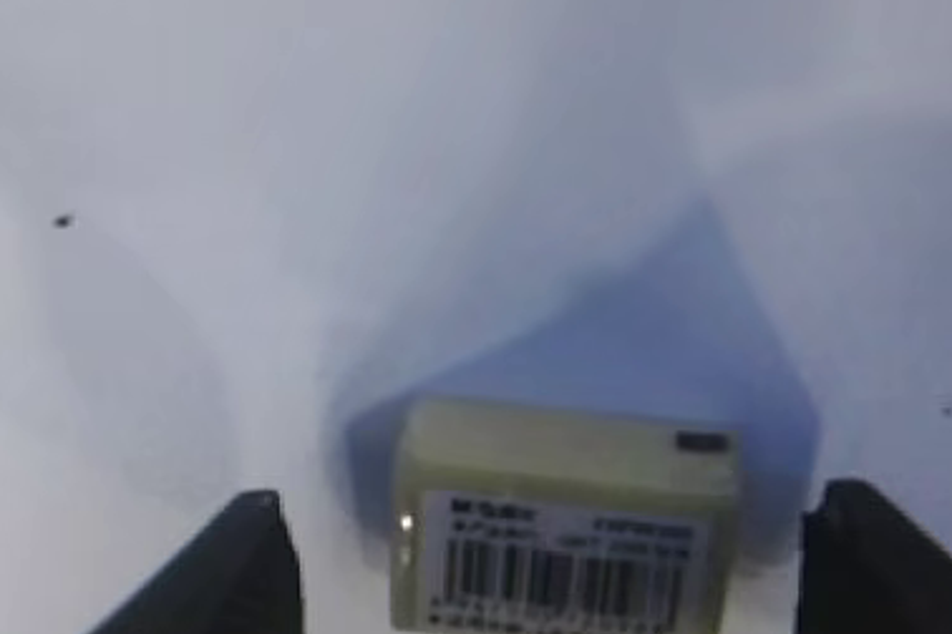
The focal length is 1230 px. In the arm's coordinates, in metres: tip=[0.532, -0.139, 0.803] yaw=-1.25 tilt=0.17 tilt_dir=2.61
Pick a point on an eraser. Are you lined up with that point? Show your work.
Eraser: pixel (562, 532)
Where the gripper would land: (540, 519)
Error right in the picture ≈ 0.003 m
Error up in the picture ≈ 0.002 m
Picture right, in the arm's axes = (cos(yaw), sin(yaw)) = (cos(-1.25), sin(-1.25)) = (0.315, -0.949)
Picture up, in the arm's axes = (-sin(yaw), cos(yaw)) = (0.949, 0.315)
Move = error right × picture right + error up × picture up = 0.003 × (0.315, -0.949) + 0.002 × (0.949, 0.315) = (0.003, -0.002) m
Goal = tip + move = (0.532, -0.139) + (0.003, -0.002) = (0.535, -0.141) m
Length of the move = √(0.003² + (-0.002)²) = 0.004 m
Lined up (within 0.02 m)? 0.004 < 0.02, so yes
